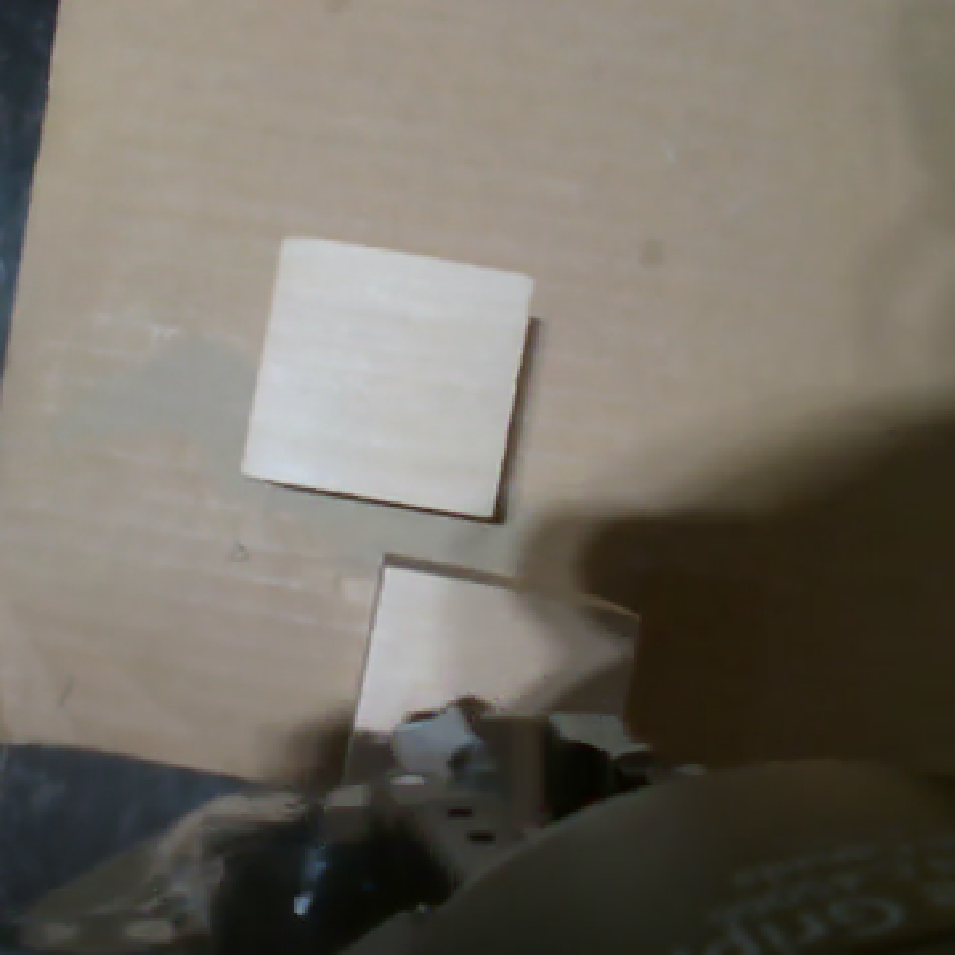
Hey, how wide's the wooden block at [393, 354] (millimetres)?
Around 49 millimeters across.
